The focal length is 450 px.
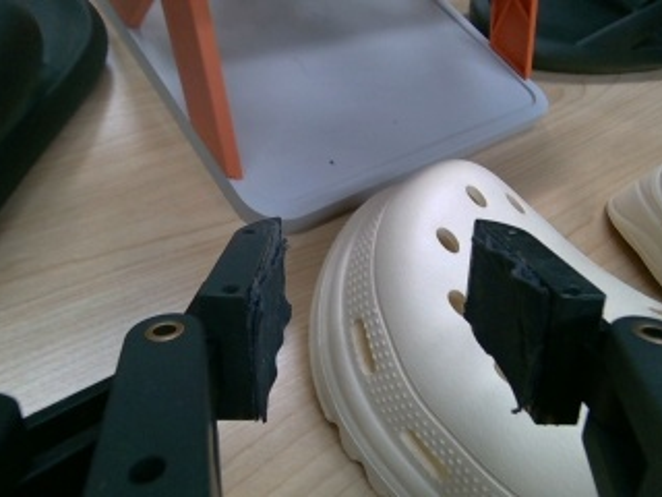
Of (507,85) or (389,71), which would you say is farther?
(507,85)

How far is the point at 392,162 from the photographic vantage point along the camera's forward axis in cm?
24.5

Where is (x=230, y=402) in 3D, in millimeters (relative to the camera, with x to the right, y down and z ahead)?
(-17, 26, 77)

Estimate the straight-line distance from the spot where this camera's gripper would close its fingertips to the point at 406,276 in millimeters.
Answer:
37

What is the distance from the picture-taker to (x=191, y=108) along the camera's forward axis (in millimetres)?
205

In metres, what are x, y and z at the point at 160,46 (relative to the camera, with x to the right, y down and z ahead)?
(-0.090, -0.106, 0.235)

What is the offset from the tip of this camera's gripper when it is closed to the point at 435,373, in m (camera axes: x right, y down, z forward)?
(0.021, 0.035, 0.022)

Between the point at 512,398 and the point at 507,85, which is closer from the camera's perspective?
the point at 512,398

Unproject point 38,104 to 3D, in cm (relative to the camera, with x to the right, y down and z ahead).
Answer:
(-12.0, -5.9, 18.3)

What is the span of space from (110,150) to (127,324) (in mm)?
86

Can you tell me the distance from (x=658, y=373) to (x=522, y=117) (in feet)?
0.897

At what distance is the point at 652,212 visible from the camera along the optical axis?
0.249m

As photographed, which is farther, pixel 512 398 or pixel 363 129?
pixel 363 129

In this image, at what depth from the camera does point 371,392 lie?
145 mm

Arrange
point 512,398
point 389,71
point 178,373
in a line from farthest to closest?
1. point 389,71
2. point 512,398
3. point 178,373

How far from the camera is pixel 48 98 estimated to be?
0.616 ft

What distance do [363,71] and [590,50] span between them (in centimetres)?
20.1

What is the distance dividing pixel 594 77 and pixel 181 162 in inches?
14.01

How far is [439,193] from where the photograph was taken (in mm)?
161

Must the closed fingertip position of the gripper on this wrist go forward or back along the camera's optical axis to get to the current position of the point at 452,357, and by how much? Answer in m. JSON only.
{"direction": "forward", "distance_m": 0.023}

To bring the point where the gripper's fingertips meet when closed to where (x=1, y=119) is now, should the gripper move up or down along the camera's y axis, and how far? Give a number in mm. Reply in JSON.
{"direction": "up", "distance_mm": 48}

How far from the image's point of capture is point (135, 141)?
0.212 m

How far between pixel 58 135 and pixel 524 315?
21.0 centimetres

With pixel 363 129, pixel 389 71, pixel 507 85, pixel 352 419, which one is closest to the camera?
pixel 352 419

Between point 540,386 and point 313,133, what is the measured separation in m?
0.188

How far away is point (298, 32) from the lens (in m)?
0.280

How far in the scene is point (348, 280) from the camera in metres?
0.160
